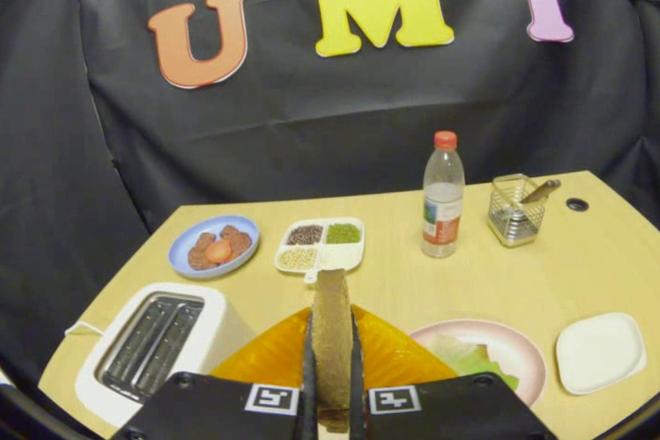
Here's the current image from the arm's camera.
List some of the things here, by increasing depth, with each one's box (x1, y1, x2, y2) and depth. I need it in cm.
- pink plate: [410, 319, 547, 406]; 24.4 cm
- green lettuce leaf: [427, 335, 519, 390]; 25.4 cm
- clear plastic bottle: [422, 131, 464, 258]; 40.9 cm
- metal wire basket: [488, 174, 546, 247]; 44.2 cm
- white divided tray: [274, 217, 365, 284]; 49.9 cm
- blue plate: [169, 215, 260, 279]; 54.5 cm

